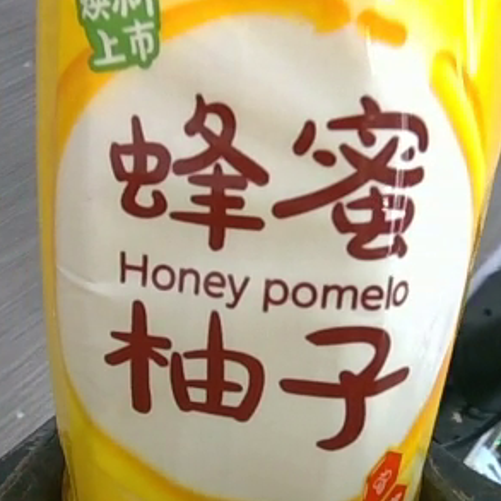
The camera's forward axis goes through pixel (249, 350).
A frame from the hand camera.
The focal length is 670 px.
**Using the camera axes x right, y down, z forward, what are the x, y, z coordinates of the yellow bottle in cm?**
(0.3, 0.2, 7.4)

**Where is the white oval label located with respect to the camera? Answer as x, y, z in cm, with axes x right, y down, z forward.**
(0.2, -0.9, 7.1)

